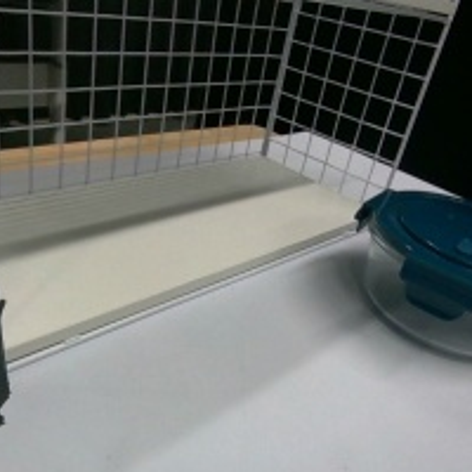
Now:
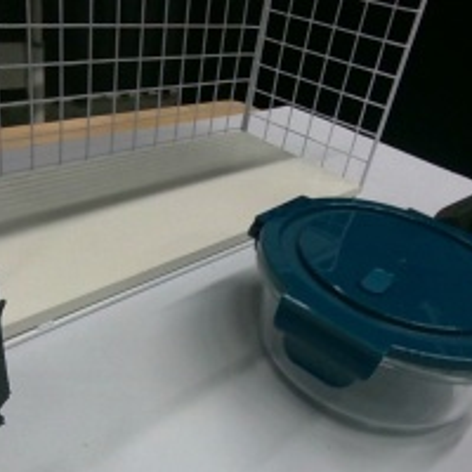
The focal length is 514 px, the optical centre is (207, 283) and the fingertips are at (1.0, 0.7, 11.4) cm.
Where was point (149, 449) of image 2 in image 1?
[173, 463]
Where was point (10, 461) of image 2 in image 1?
out of view
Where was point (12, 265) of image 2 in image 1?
[41, 281]
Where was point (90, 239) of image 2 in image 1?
[115, 258]
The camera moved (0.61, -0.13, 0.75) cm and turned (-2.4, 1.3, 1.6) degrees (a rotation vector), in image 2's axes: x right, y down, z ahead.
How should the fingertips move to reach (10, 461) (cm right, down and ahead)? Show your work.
In image 1: out of view, so can't triangulate
Depth ≈ 21.3 cm
Right of the camera = (x - centre x) · depth / focal length = (10 - 207) · 21.3 / 514 = -8.2 cm
Down from the camera = (y - centre y) · depth / focal length = (461 - 283) · 21.3 / 514 = 7.4 cm
Offset = (right, down, depth) - fingertips = (-8.2, 7.4, 21.3) - (1.0, 0.7, 11.4) = (-9.2, 6.7, 9.9) cm
Is that point where the fingertips would close? no
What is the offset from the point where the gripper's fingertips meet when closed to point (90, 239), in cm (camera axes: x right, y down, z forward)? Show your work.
In image 1: (115, 258)
Lens distortion: small, but the shift is too small to rely on once the turn is undone
Depth ≈ 33.8 cm
Right of the camera = (x - centre x) · depth / focal length = (90 - 207) · 33.8 / 514 = -7.7 cm
Down from the camera = (y - centre y) · depth / focal length = (239 - 283) · 33.8 / 514 = -2.9 cm
Offset = (right, down, depth) - fingertips = (-7.7, -2.9, 33.8) - (1.0, 0.7, 11.4) = (-8.7, -3.6, 22.4) cm
Is that point where the fingertips would close? no
